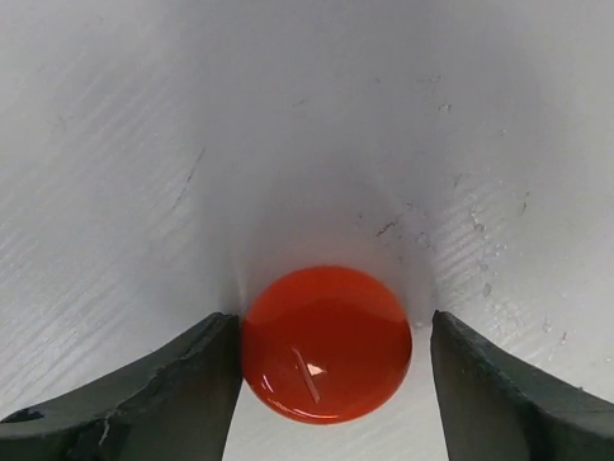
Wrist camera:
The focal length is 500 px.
**Question:** Quick one: depth of pixel column 419, row 337 in millimeters?
**Answer:** 152 mm

**Question:** Which of pixel column 57, row 224 and pixel column 32, row 417 is the camera farther from?
**Answer:** Pixel column 57, row 224

**Question:** So how far is pixel column 32, row 210 from pixel column 4, row 118 in millimeters?
**Answer:** 24 mm

**Question:** In the actual world, pixel column 15, row 247 is how far from pixel column 202, row 316 in millimeters?
**Answer:** 55 mm

